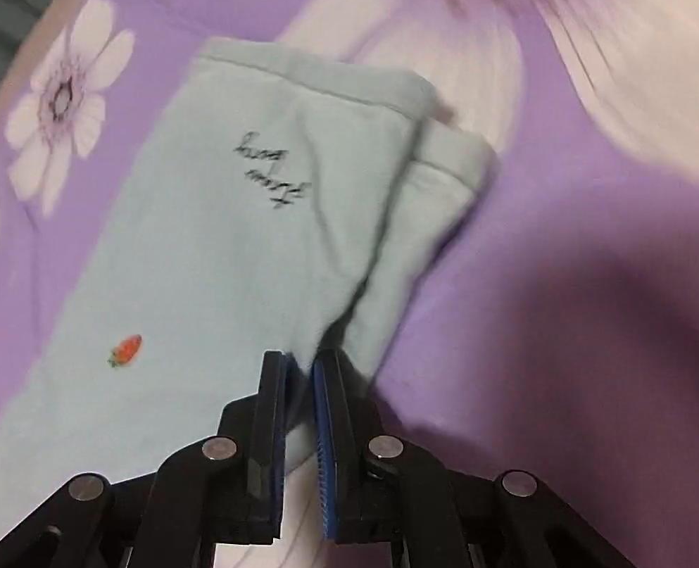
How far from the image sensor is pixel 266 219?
6.40 inches

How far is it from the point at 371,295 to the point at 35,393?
0.831 ft

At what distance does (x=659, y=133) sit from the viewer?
9.4cm

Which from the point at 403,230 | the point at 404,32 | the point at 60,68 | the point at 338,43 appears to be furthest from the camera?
the point at 60,68

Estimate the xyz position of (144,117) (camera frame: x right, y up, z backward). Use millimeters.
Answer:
(-153, 126, -285)

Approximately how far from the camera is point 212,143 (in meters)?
0.193

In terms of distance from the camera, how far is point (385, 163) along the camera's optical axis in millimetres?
140

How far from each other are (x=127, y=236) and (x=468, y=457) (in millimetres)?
202

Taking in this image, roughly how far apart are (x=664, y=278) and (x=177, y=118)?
0.230 metres

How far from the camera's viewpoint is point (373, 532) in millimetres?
73

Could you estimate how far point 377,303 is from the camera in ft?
0.450

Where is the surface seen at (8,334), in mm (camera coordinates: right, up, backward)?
(-337, -58, -336)

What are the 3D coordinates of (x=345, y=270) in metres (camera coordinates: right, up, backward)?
(-0.001, 0.004, -0.139)

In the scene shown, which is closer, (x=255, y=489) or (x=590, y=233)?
(x=255, y=489)

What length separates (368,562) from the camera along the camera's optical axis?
0.353 ft

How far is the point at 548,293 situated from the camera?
105 mm

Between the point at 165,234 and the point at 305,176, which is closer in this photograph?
the point at 305,176

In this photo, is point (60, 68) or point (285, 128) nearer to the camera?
point (285, 128)

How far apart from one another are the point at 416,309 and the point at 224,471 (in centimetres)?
7.4

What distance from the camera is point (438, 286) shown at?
0.409 ft

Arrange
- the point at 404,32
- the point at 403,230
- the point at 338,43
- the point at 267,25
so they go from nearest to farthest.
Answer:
1. the point at 403,230
2. the point at 404,32
3. the point at 338,43
4. the point at 267,25

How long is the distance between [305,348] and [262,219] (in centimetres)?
5.5

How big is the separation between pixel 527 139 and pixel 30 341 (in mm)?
377
